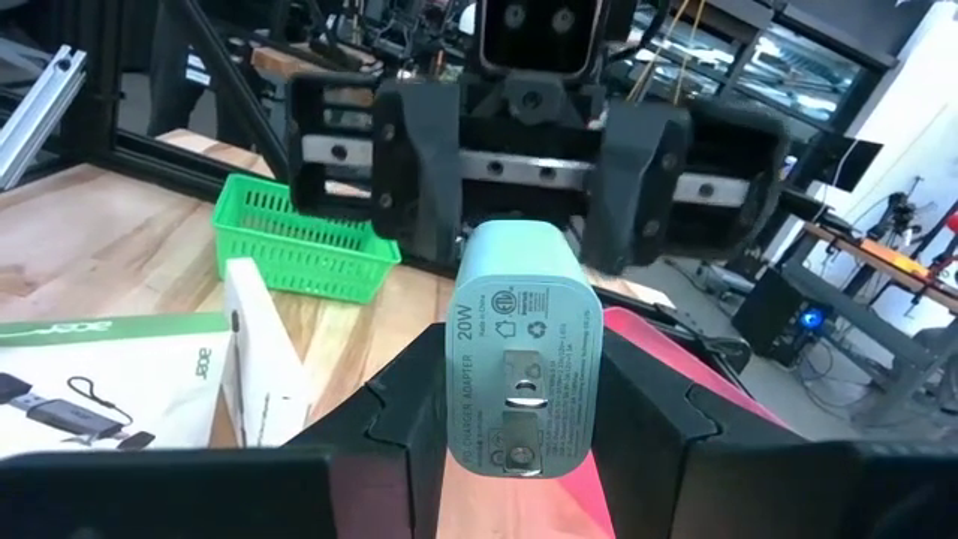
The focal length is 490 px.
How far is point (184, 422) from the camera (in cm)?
24.5
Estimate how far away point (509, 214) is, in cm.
19.4
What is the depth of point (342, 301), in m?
0.439
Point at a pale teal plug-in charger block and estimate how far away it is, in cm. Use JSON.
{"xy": [523, 352], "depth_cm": 8.9}
